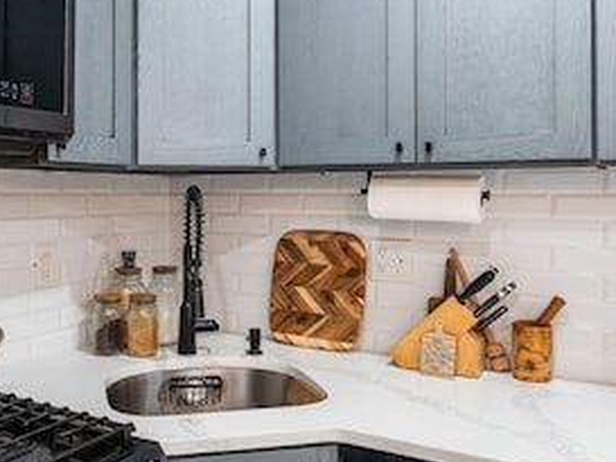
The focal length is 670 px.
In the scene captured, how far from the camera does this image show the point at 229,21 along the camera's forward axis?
181 centimetres

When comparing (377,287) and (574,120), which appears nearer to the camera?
(574,120)

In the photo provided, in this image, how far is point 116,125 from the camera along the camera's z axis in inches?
65.0

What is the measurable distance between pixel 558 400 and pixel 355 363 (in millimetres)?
527

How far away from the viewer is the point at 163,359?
197cm

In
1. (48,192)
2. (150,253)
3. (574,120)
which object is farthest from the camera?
(150,253)

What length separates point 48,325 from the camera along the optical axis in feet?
6.16

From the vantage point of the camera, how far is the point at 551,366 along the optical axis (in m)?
1.90

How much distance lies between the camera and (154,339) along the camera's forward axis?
6.46 feet

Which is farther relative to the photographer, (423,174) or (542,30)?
(423,174)

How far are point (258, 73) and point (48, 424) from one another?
3.49 ft

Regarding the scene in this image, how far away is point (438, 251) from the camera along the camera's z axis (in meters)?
2.04

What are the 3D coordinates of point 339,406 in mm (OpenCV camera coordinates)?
(60, 400, 1604)

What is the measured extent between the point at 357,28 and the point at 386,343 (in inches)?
37.2

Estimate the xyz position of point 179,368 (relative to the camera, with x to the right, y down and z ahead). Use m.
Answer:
(-0.38, 0.39, 1.93)

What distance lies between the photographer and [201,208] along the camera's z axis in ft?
7.46

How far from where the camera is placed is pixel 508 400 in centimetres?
171

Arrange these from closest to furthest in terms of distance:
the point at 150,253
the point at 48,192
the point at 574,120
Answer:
the point at 574,120 < the point at 48,192 < the point at 150,253

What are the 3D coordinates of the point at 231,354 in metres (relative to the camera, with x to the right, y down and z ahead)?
(-0.24, 0.37, 2.04)

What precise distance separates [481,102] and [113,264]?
123 centimetres

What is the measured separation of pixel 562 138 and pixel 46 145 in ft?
3.81

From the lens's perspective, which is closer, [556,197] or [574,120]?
[574,120]

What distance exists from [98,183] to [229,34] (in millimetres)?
640
